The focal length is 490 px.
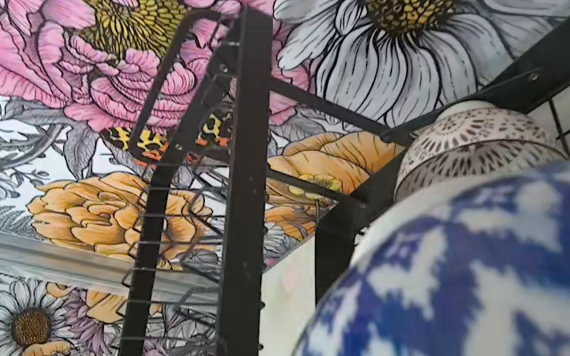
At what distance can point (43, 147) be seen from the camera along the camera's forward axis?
547mm

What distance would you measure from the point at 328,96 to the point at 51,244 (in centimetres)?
51.7

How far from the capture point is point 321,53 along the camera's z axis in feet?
1.389

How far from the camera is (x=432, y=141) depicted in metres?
0.307

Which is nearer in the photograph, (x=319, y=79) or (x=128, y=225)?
(x=319, y=79)

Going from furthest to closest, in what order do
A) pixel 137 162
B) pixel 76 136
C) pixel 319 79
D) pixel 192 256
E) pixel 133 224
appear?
pixel 192 256, pixel 133 224, pixel 137 162, pixel 76 136, pixel 319 79

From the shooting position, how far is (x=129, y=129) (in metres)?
0.517

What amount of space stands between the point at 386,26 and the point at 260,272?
26.4 cm

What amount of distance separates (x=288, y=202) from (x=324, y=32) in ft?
0.910

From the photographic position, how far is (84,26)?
0.407 m

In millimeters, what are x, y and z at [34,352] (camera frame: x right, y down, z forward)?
(-365, 238, 696)

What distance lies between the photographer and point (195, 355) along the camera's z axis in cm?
81.4

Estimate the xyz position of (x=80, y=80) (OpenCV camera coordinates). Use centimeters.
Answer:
(-19.4, -8.5, 46.0)

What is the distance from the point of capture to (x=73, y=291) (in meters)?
0.760

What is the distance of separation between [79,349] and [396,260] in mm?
769

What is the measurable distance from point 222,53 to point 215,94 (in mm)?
37

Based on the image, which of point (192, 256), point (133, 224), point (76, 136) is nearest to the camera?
point (76, 136)

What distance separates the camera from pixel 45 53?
432 millimetres

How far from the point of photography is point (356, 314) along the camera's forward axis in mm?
73

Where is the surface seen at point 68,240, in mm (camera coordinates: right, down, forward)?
(-330, 91, 735)

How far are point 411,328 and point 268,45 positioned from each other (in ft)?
0.743

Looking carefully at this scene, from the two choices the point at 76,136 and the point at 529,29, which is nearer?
the point at 529,29

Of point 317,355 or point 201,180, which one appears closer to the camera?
point 317,355
